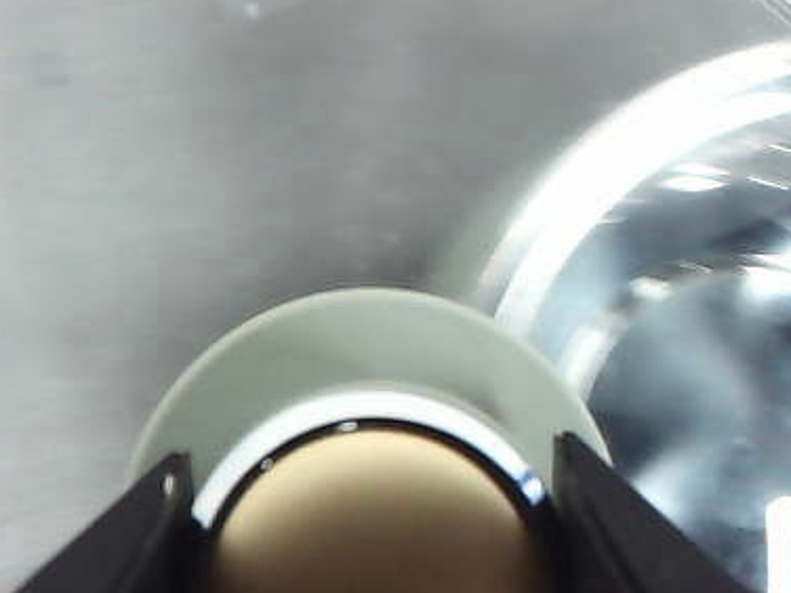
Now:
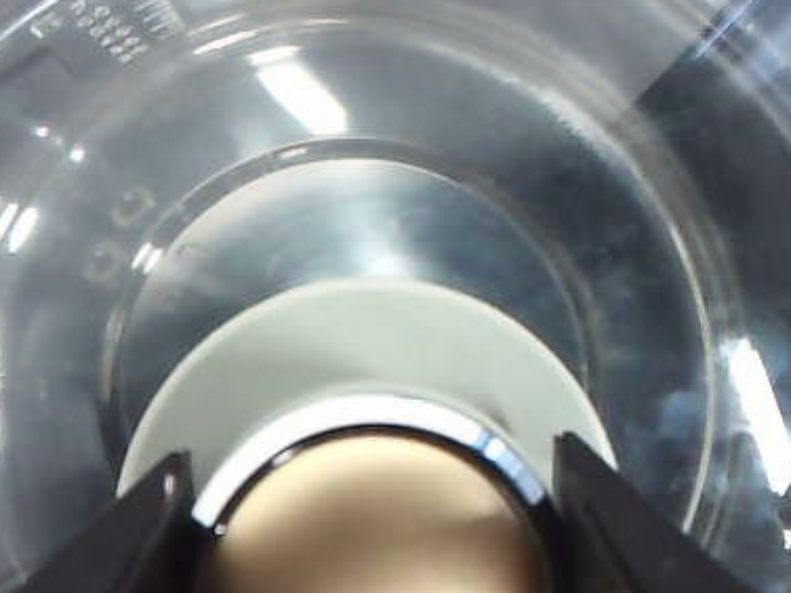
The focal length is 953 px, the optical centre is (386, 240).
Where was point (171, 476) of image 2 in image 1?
on the gripper
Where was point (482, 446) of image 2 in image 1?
moved
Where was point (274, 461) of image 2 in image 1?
moved
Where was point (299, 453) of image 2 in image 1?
moved
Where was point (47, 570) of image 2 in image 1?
on the gripper
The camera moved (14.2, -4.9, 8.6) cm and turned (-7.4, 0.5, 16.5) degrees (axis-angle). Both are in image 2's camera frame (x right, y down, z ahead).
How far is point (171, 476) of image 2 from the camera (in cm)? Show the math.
Match in image 1: it moves with the camera, so can't triangulate
Depth ≈ 9.3 cm
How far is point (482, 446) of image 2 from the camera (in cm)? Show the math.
Match in image 1: it moved, so can't triangulate
Depth ≈ 9.3 cm
